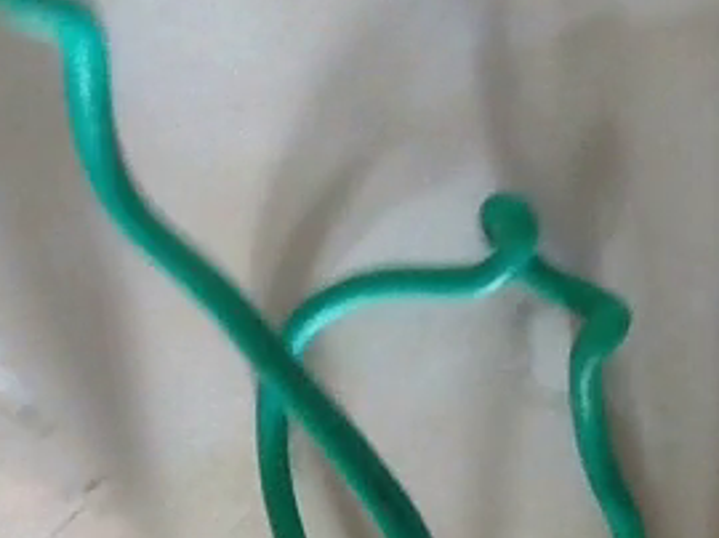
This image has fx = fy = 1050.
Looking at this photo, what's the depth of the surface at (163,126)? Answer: 9.0 centimetres.
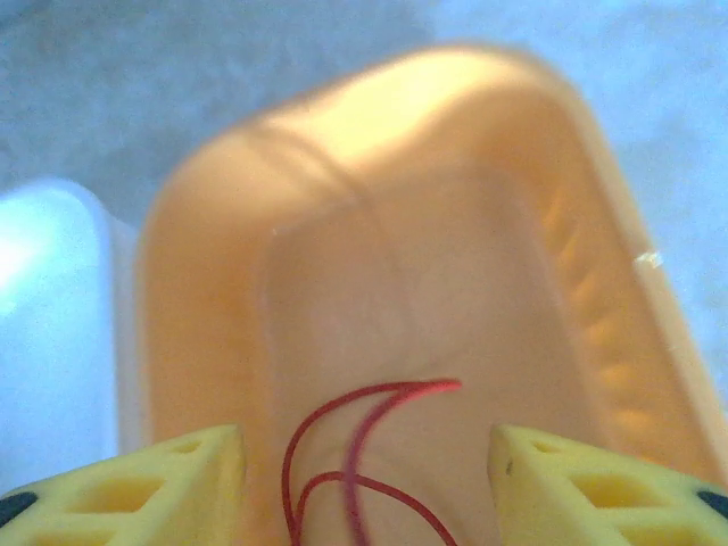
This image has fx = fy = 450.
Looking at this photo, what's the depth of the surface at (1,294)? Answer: 26.3 centimetres.
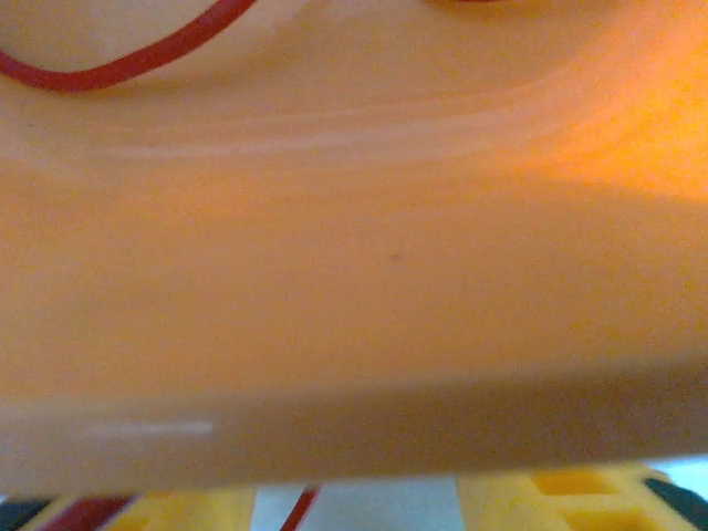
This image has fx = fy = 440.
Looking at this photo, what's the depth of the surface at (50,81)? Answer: 12.4 centimetres.
